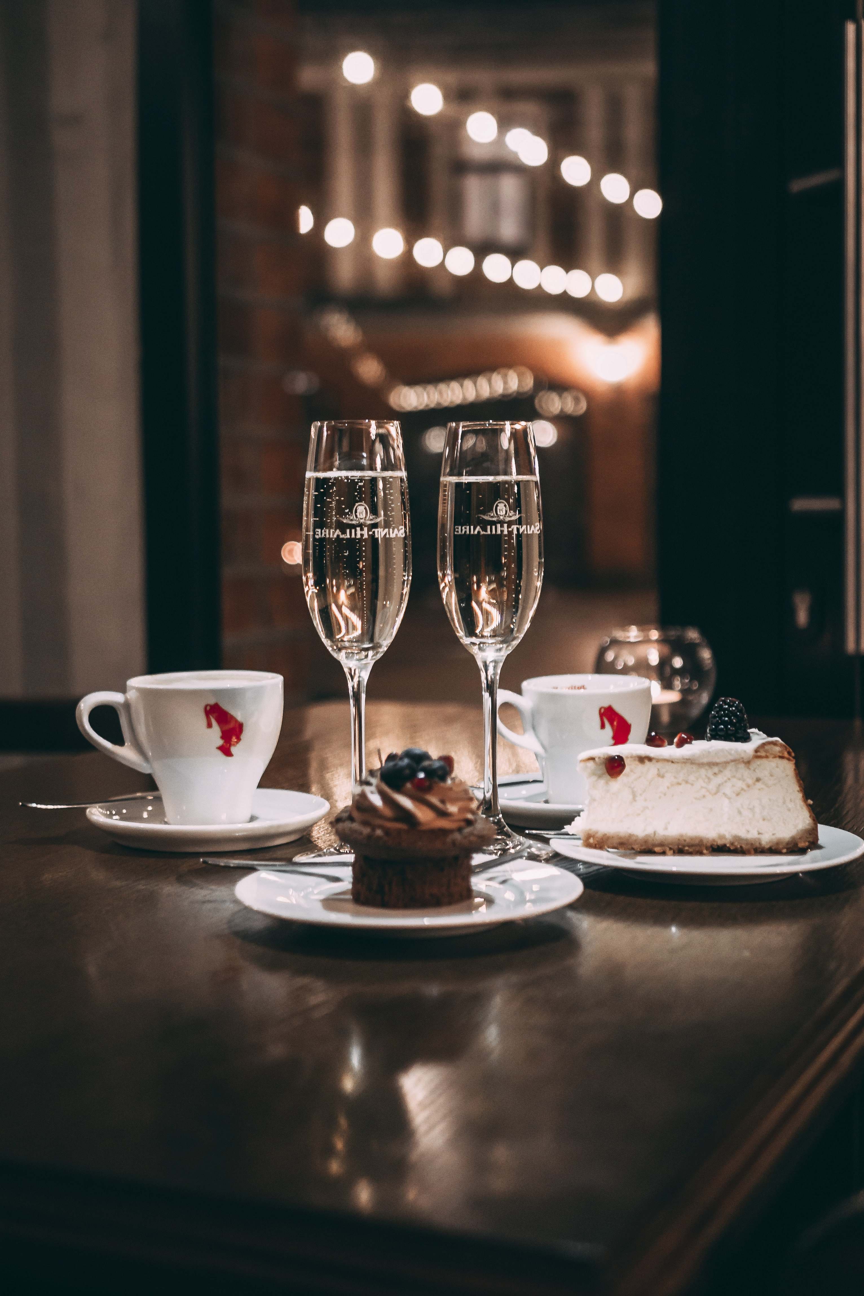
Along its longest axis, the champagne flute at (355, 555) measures 23 cm.
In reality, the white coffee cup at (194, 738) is 8 cm wide.
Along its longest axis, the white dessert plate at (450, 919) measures 16 cm.
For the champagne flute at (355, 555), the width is 6 cm.
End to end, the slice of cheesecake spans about 11 cm.
